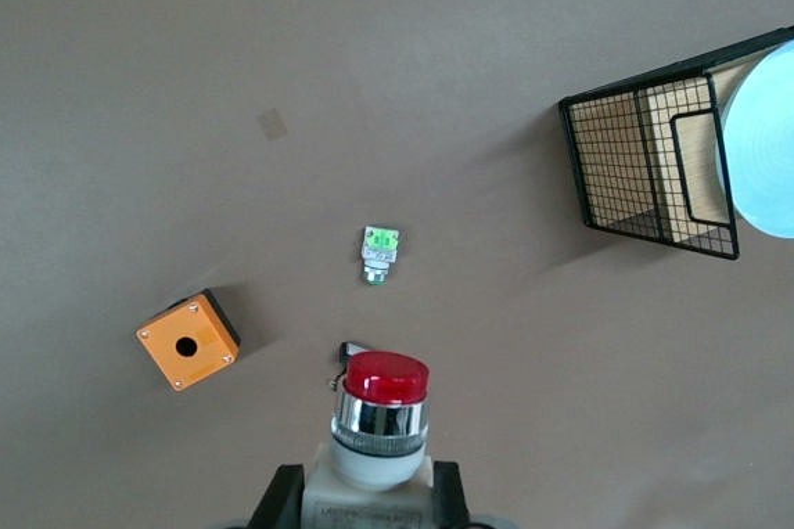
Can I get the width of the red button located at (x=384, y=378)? about 23 millimetres
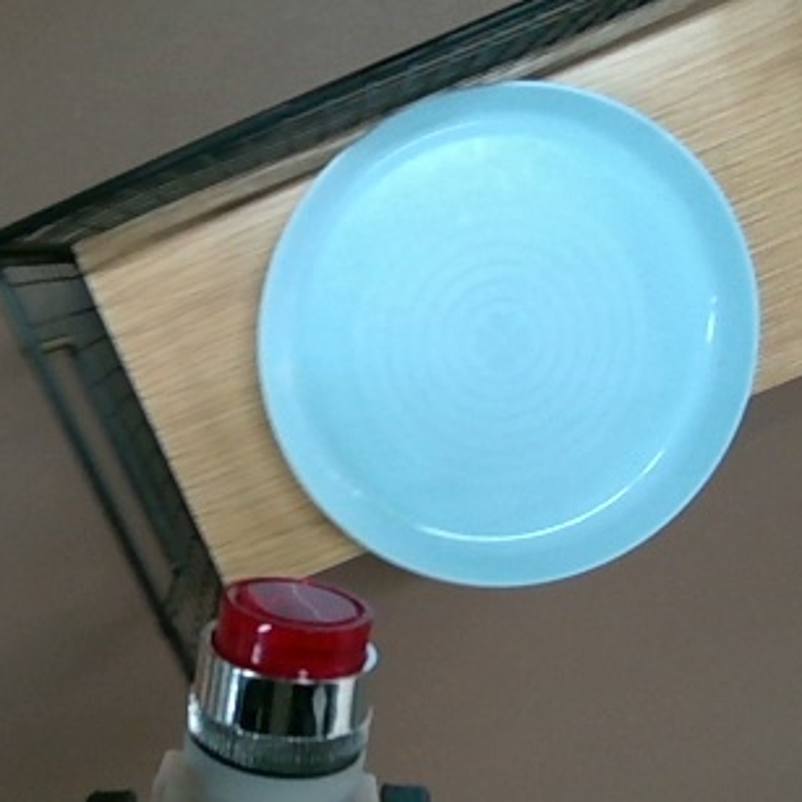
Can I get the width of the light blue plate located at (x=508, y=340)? about 184 millimetres
